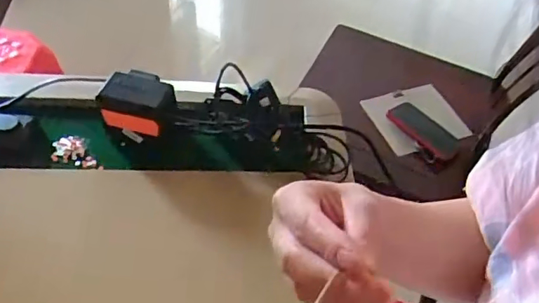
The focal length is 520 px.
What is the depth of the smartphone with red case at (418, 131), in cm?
111.2
